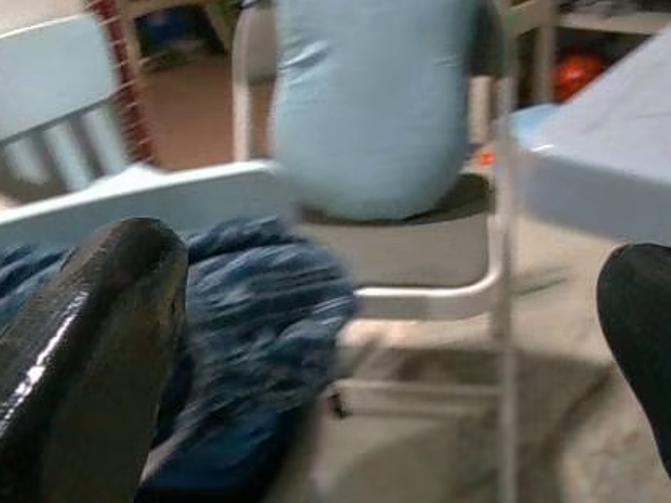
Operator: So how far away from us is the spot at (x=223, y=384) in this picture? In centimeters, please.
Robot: 32.6 centimeters
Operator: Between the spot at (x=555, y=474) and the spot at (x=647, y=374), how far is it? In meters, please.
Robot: 1.050 meters
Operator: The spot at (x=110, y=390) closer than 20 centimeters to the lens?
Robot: Yes
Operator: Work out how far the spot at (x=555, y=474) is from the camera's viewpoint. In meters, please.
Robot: 1.037 meters
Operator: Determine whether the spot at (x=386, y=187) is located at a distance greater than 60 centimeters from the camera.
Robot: Yes
